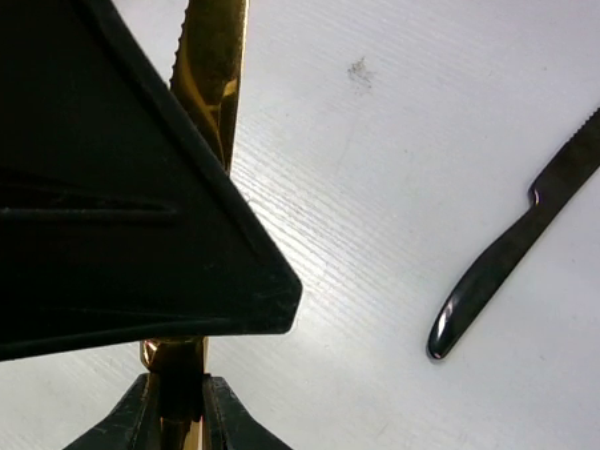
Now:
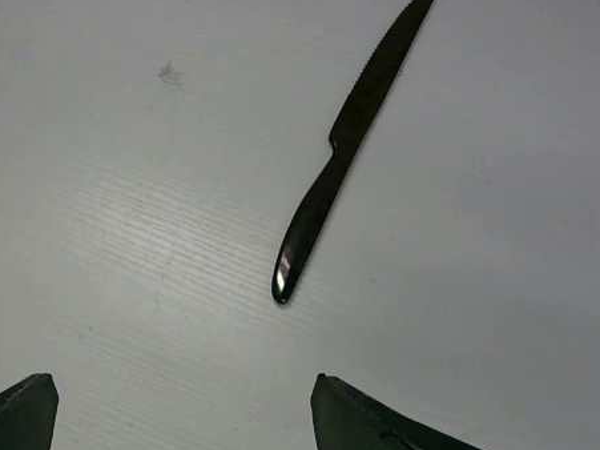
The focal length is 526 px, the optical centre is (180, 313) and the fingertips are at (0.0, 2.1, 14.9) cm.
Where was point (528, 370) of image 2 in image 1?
out of view
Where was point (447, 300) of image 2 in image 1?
out of view
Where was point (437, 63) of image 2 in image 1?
out of view
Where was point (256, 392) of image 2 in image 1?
[385, 443]
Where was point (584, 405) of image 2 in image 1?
out of view
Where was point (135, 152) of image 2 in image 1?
[303, 151]
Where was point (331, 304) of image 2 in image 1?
[490, 373]
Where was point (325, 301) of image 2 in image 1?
[483, 368]
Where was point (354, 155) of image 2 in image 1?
[559, 212]
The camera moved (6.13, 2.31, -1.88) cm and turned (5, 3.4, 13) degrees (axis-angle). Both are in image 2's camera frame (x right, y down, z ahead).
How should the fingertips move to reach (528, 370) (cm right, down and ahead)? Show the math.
In image 1: out of view, so can't triangulate
Depth by eye ≈ 25.5 cm
Right of the camera ≈ 17.1 cm
Down from the camera ≈ 2.8 cm
Offset = (right, down, depth) − fingertips = (17.1, 2.8, 25.5) − (0.0, 2.1, 14.9) = (17.1, 0.7, 10.6) cm
Is that point where the fingertips would close? no
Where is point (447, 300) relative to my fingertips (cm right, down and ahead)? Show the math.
In image 1: out of view, so can't triangulate
Depth by eye ≈ 27.0 cm
Right of the camera = (x − centre x) × depth / focal length = (447 − 180) × 27.0 / 526 = 13.7 cm
Down from the camera = (y − centre y) × depth / focal length = (300 − 313) × 27.0 / 526 = -0.7 cm
Offset = (right, down, depth) − fingertips = (13.7, -0.7, 27.0) − (0.0, 2.1, 14.9) = (13.7, -2.8, 12.1) cm
Is that point where the fingertips would close? no
